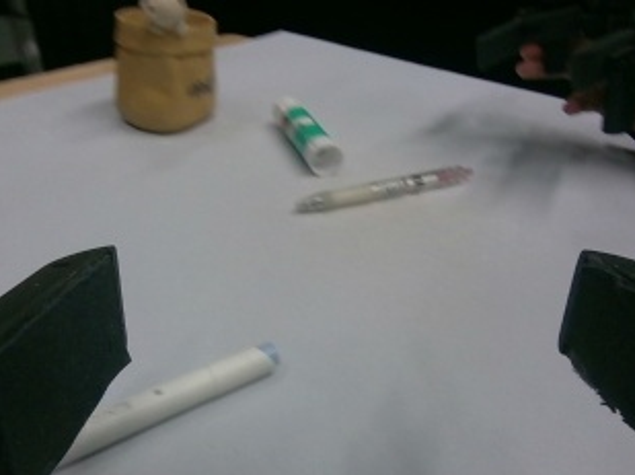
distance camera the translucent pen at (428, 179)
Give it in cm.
around 32.0 centimetres

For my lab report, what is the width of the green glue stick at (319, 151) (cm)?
around 2.4 centimetres

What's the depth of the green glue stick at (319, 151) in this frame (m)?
around 0.309 metres

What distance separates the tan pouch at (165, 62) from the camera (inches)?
around 12.8 inches

